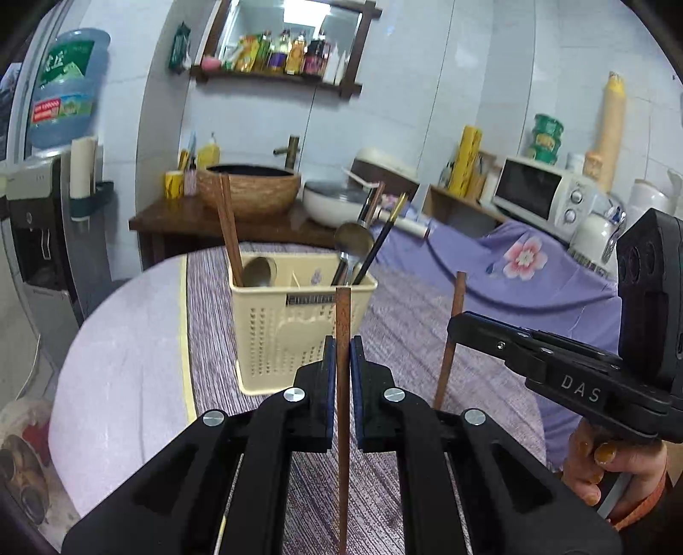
The camera sees the point at [523, 427] at a depth of 11.1 inches.
Along the camera's viewing axis, the point at [356, 117] is 42.0 inches out.
Depth-wise, of the point at [329, 201] and the point at [485, 233], the nearer is the point at [329, 201].
Between the point at [485, 233] and the point at [144, 390], the distance is 50.2 inches.
Along the camera's viewing axis, the point at [533, 213] is 30.9 inches out.
Seen from the camera, the point at [353, 307] lies at a depth of 10.3 inches.
Looking through the camera, the point at [144, 390] is about 9.0 inches away.
